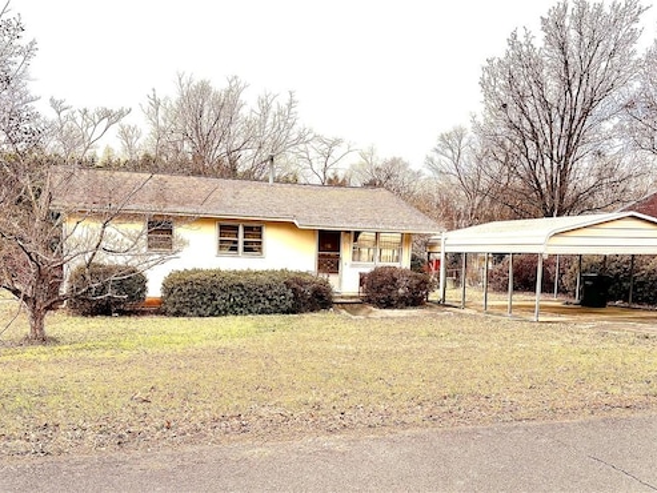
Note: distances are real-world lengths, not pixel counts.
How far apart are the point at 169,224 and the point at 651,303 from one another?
16.8 meters

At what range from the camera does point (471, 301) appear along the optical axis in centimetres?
1997

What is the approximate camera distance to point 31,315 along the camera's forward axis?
9.73m

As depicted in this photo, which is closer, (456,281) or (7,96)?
(7,96)

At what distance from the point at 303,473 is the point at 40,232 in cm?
773

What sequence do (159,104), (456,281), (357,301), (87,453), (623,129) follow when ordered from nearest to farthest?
1. (87,453)
2. (357,301)
3. (623,129)
4. (456,281)
5. (159,104)

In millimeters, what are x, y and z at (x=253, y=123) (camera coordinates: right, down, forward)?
(-5623, -9288, 41740)

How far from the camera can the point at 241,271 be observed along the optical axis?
1531cm

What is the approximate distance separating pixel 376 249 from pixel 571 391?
1218cm

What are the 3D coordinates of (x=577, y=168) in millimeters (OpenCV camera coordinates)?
(11353, -3550, 25178)

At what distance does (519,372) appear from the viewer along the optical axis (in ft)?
24.6

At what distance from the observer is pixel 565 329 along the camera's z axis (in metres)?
12.9

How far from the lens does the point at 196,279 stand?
14.1 meters

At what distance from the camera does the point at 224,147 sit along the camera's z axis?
40.7 m

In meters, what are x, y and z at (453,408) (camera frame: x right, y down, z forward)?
(1.26, 1.62, 5.55)

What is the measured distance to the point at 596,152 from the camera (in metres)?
23.9

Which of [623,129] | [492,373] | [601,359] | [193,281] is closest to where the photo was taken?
[492,373]

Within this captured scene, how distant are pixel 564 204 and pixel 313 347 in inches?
731

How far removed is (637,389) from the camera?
6.50 m

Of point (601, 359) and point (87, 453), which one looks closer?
point (87, 453)

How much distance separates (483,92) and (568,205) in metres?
6.33

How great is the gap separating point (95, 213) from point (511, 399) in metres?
9.54

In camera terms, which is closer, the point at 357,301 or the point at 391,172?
the point at 357,301
